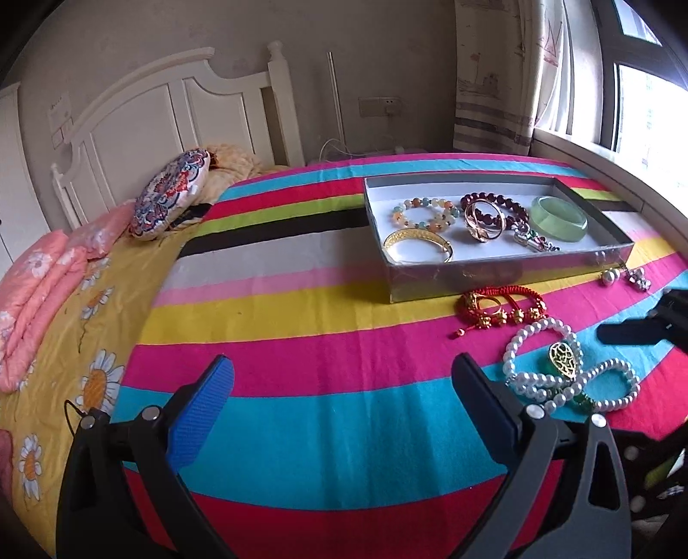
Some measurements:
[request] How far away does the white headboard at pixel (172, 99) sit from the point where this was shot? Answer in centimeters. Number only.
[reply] 74.7
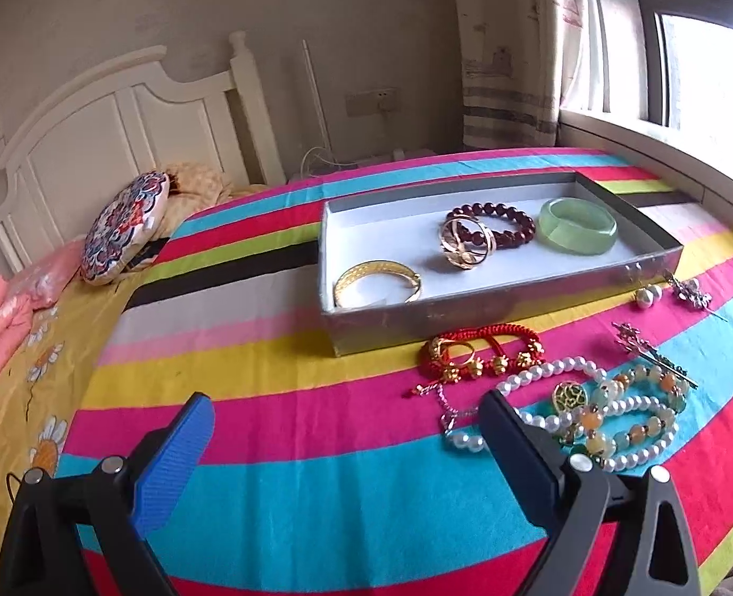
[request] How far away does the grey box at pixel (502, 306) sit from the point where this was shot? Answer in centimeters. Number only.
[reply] 18.0
